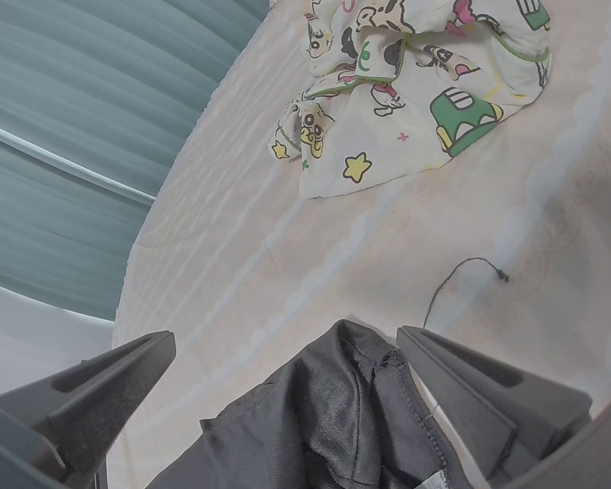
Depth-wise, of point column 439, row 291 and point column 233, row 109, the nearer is point column 439, row 291.
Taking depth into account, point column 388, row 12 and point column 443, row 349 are 182 millimeters apart.
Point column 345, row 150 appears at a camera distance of 178 millimeters.
